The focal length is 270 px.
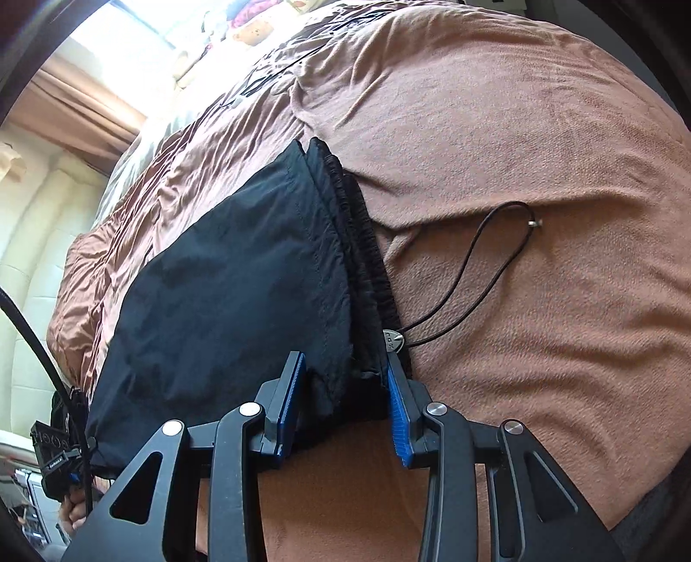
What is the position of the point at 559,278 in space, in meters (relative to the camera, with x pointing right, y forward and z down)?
(0.118, 0.112, -0.007)

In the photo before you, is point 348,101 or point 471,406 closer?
point 471,406

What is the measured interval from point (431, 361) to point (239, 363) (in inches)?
4.51

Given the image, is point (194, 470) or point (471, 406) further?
point (471, 406)

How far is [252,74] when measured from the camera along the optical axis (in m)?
0.463

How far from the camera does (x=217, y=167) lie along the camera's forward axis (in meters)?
0.332

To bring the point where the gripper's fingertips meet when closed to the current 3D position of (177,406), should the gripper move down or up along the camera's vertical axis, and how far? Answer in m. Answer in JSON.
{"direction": "down", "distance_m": 0.052}

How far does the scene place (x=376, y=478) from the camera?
0.424 feet

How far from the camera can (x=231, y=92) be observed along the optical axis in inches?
19.22

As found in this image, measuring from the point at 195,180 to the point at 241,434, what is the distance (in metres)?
0.414

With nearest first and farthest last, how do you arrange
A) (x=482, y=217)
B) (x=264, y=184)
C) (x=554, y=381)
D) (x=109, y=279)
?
1. (x=554, y=381)
2. (x=482, y=217)
3. (x=264, y=184)
4. (x=109, y=279)

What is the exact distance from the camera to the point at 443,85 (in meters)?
0.185

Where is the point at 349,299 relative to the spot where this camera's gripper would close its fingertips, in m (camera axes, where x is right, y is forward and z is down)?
(0.003, 0.003, -0.033)

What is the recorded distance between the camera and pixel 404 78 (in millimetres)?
214

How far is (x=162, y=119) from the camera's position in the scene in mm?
760

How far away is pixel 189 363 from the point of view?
7.01 inches

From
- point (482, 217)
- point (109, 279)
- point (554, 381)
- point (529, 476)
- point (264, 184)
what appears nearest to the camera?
point (529, 476)

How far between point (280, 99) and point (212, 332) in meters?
0.315

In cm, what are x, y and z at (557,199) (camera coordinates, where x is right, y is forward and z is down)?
(12.8, 11.6, -5.5)

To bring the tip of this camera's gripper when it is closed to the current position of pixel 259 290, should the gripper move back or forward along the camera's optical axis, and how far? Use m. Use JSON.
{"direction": "forward", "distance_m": 0.038}

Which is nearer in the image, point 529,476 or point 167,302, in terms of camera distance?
point 529,476

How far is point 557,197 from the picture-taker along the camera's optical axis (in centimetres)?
11.6

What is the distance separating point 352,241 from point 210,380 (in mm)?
131

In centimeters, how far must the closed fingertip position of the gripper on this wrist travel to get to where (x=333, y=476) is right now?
7.9

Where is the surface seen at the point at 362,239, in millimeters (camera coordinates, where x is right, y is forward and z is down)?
(13, 164, -32)

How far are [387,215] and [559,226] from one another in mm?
114

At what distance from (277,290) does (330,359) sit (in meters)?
0.059
